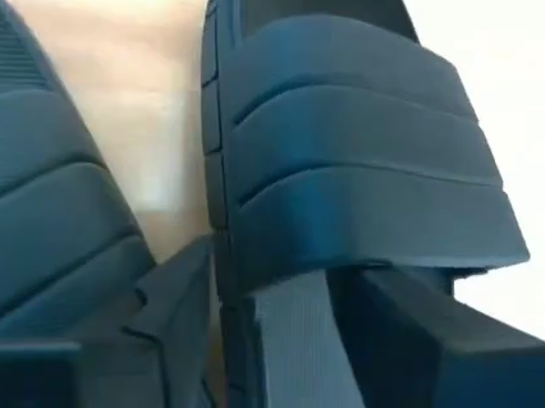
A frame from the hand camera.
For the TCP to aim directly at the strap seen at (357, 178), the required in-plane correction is 0.018m right and 0.025m up.
